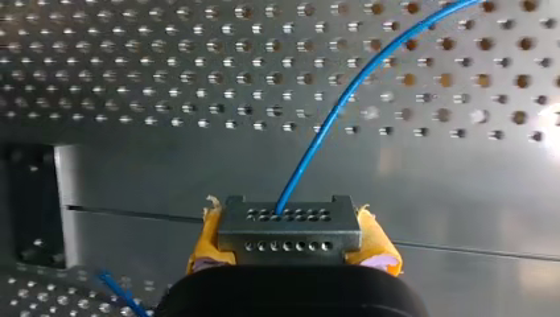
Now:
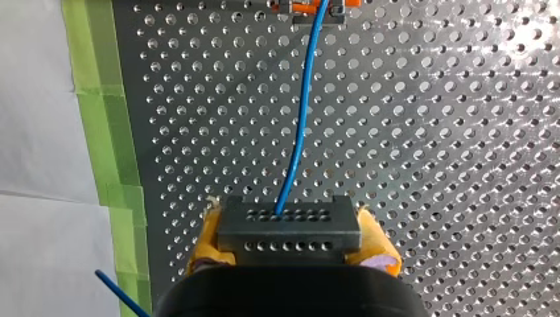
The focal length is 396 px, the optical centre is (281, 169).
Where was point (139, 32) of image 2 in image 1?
[13, 301]
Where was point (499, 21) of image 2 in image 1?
out of view
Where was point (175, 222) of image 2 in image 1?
out of view
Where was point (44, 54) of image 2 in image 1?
out of view
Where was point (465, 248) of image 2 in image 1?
out of view
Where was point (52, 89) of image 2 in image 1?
out of view
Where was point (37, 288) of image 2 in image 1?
out of view
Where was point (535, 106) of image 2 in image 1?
out of view
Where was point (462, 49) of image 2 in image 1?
out of view
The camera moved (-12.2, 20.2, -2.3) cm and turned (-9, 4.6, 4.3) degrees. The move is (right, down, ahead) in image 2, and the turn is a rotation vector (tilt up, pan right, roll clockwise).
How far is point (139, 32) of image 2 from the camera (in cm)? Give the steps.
Match in image 1: (13, 301)
Lens distortion: small
Without the rotation = (13, 301) rotated by (9, -4.6, -4.3) degrees = (-14, 261)
Disparity in y = 261 - 32 = 229 px
Pixels from centre = 261 - 169 = 92 px
Depth = (focal length * move down - pixels from centre * move ahead) / disparity = (396 * 20.2 - 92 * (-2.3)) / 229 = (7999.2 - (-211.6)) / 229 = 8210.8 / 229 = 35.9 cm
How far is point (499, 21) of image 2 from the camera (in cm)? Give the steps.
Match in image 1: out of view, so can't triangulate
Depth by eye ~ 31.3 cm
